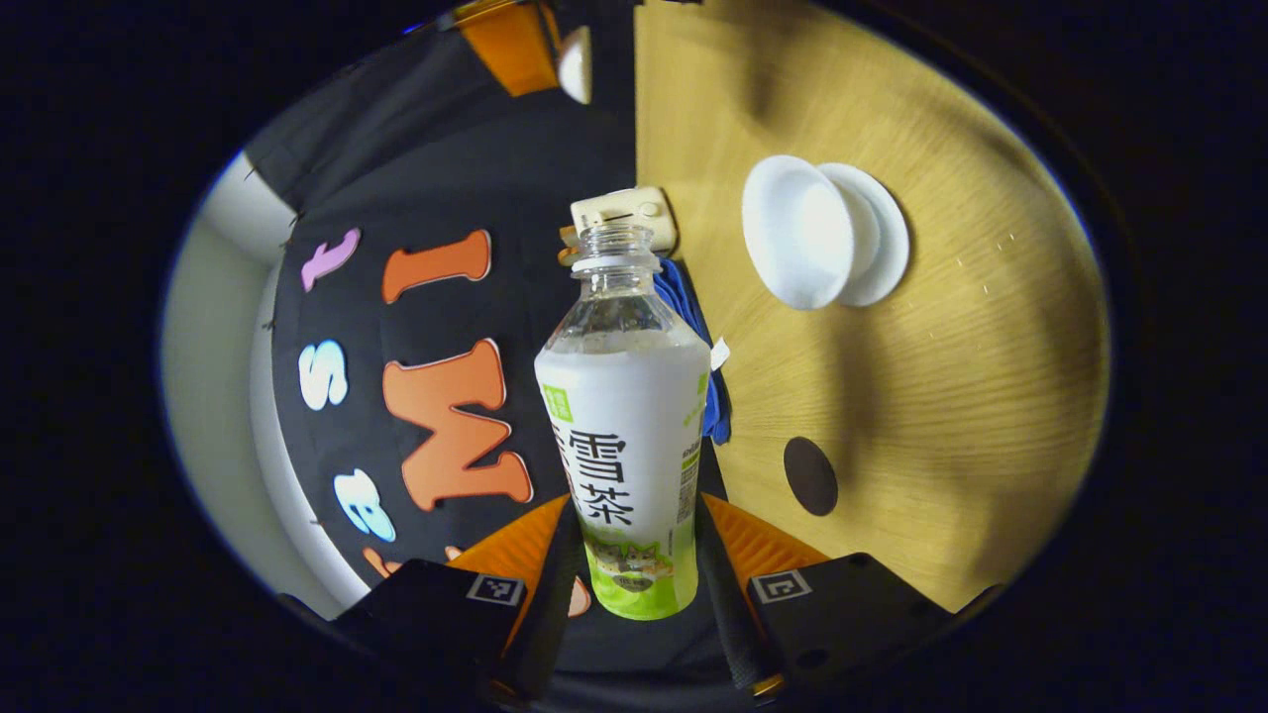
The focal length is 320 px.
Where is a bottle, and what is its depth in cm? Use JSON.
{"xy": [622, 359], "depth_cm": 8.0}
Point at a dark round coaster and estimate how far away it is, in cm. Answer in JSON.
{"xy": [807, 468], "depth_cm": 24.1}
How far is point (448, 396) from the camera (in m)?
0.542
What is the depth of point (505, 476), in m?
0.523
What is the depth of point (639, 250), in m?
0.092
